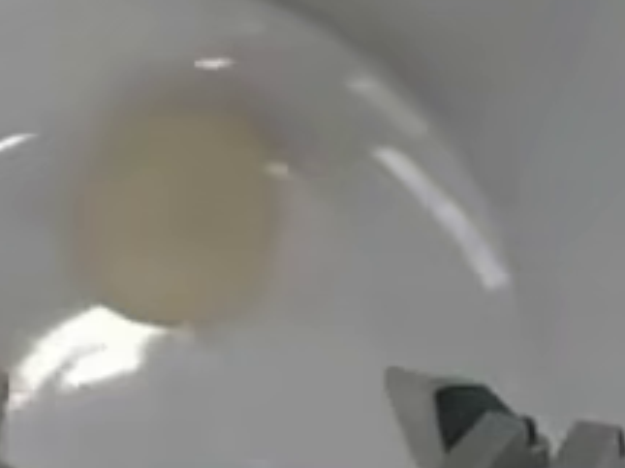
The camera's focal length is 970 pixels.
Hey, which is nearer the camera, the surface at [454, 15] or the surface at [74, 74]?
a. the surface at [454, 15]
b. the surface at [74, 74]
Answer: b.
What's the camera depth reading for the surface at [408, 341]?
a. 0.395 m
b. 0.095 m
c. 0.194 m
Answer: a.
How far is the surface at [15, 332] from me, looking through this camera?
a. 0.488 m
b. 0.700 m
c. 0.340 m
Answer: c.
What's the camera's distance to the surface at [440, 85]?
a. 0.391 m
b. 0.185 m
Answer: a.
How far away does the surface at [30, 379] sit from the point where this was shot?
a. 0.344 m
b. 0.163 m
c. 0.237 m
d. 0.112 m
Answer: a.
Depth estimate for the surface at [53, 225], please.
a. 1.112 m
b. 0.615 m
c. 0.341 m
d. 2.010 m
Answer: c.
